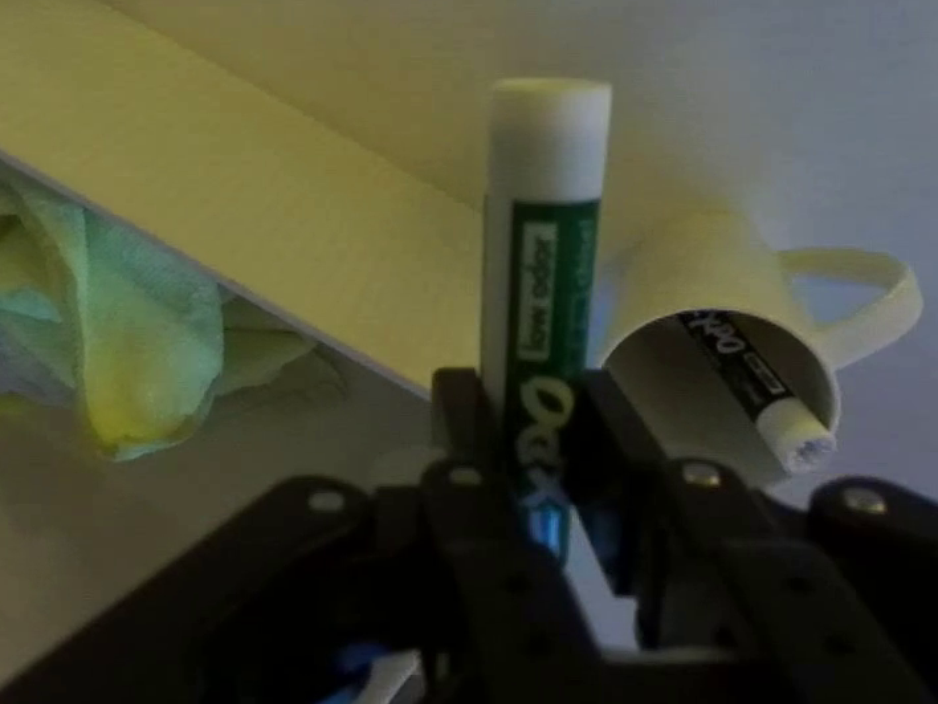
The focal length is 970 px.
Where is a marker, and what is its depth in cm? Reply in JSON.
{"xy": [550, 112], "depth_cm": 14.5}
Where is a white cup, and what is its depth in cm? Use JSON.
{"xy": [702, 264], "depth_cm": 35.2}
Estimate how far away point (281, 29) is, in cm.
43.2
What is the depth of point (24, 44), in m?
0.36
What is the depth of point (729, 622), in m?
0.10
